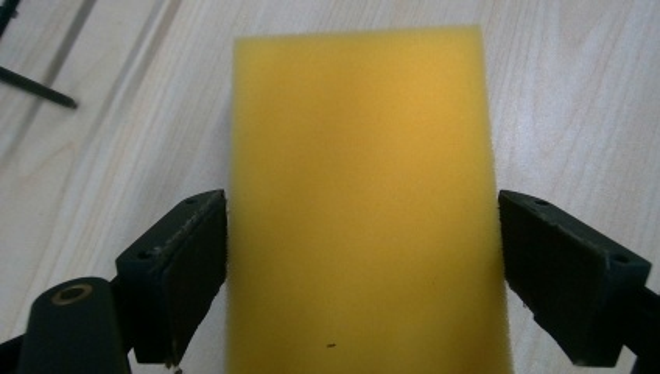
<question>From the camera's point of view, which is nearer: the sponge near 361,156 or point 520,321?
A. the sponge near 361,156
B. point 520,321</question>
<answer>A. the sponge near 361,156</answer>
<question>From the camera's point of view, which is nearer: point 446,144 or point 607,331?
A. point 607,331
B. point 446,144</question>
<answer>A. point 607,331</answer>
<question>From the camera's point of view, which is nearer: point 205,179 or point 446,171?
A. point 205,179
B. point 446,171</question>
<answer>B. point 446,171</answer>
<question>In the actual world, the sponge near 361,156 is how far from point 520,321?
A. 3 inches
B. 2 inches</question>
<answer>A. 3 inches</answer>
